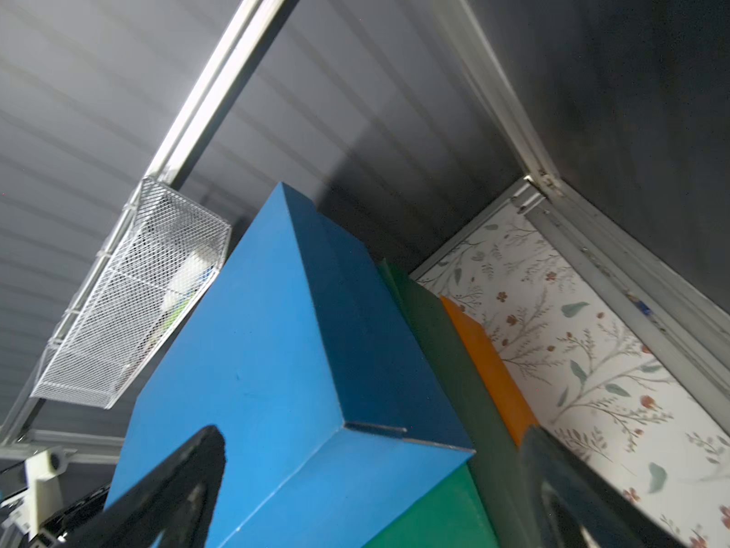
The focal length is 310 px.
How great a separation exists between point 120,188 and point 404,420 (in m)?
0.51

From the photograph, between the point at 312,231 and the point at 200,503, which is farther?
the point at 312,231

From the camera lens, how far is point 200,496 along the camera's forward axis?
3.41 inches

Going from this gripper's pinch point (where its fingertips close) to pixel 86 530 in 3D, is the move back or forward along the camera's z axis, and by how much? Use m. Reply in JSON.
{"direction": "back", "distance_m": 0.033}

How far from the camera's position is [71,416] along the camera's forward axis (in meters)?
0.77

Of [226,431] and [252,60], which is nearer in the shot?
[226,431]

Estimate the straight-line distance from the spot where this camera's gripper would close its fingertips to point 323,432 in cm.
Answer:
4.8

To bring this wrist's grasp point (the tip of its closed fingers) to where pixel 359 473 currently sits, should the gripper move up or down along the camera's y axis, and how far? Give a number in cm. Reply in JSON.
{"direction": "down", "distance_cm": 4.5}

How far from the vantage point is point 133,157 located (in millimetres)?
433

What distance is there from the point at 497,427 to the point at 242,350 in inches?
9.10

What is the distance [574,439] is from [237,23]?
596mm

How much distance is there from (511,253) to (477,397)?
0.29 metres

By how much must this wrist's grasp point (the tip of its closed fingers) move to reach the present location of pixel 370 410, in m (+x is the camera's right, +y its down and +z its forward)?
(-0.002, 0.011, 0.050)

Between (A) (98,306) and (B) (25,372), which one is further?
(B) (25,372)

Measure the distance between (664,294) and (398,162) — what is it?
399 millimetres

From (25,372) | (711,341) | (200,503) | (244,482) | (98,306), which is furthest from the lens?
(25,372)

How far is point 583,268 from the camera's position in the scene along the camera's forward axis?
16.41 inches

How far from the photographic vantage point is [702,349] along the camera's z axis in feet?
1.04

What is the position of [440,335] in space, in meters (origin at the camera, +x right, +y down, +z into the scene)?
(0.081, 0.061, 0.326)

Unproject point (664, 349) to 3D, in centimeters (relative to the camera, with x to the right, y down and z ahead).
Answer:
(33.6, 7.9, 33.0)

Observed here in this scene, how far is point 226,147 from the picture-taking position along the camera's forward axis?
0.45 metres

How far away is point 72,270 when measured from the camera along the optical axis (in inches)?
20.58

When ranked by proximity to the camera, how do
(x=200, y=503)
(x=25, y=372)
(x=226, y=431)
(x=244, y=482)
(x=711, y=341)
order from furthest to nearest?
(x=25, y=372)
(x=711, y=341)
(x=226, y=431)
(x=244, y=482)
(x=200, y=503)

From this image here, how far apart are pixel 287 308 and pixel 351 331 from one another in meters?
0.05

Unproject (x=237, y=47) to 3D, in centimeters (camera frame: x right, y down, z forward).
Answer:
(-14.9, -25.0, 36.5)

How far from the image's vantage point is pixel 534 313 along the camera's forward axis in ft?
1.44

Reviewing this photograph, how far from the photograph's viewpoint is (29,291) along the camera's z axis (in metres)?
0.54
